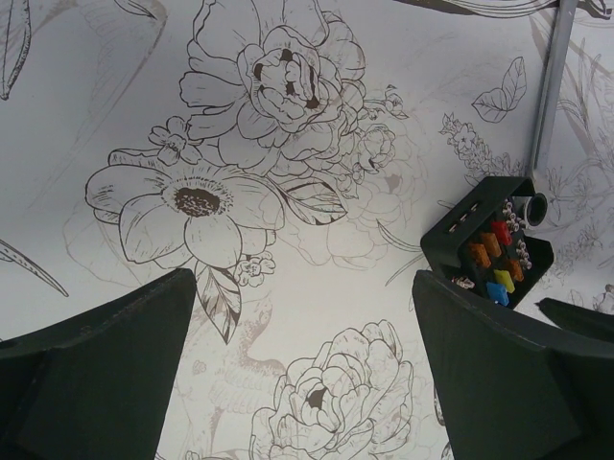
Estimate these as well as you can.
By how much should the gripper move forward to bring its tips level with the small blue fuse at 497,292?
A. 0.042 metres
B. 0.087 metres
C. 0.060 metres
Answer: C
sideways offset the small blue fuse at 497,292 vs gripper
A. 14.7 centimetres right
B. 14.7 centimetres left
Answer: A
